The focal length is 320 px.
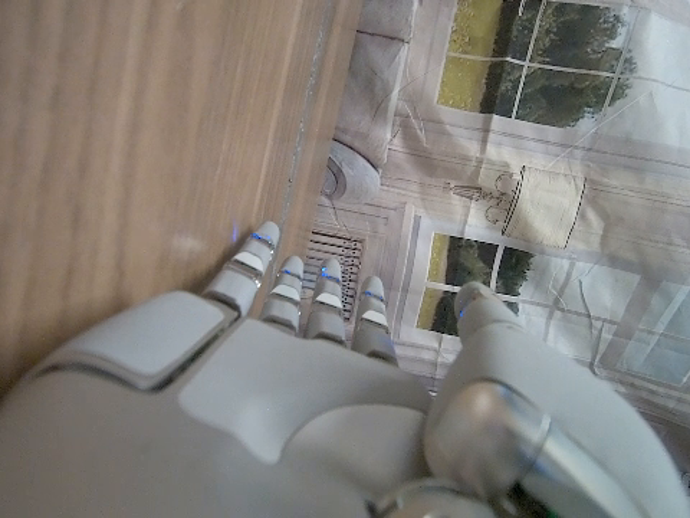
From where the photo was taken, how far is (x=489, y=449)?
50 millimetres

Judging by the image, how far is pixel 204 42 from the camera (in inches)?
4.09

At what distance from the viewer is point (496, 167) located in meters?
0.534

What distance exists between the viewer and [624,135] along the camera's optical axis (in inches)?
19.82

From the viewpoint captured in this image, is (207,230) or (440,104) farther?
(440,104)

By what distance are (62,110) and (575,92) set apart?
25.25 inches

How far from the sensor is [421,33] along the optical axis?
1.725 feet

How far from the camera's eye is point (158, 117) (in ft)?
0.293

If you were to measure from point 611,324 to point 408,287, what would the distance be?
375 mm

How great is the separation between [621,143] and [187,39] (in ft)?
2.102

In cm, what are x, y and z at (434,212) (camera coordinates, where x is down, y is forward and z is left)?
(-7.5, 56.7, -15.9)

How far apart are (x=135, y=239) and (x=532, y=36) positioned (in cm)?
61.8

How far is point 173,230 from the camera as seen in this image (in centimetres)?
11.0

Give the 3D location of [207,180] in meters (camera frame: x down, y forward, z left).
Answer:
(-0.028, 0.126, 0.054)

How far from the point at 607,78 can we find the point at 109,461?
681mm

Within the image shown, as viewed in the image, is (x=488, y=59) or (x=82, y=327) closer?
(x=82, y=327)

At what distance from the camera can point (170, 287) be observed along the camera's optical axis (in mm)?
116

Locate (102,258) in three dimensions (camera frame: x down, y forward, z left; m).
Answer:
(0.000, 0.080, 0.060)

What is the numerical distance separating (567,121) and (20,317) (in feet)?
2.135

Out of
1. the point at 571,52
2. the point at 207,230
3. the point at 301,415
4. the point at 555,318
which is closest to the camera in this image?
the point at 301,415

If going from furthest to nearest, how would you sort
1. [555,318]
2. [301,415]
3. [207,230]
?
1. [555,318]
2. [207,230]
3. [301,415]

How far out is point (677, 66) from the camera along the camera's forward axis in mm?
486

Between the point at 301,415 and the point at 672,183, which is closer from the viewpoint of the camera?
the point at 301,415
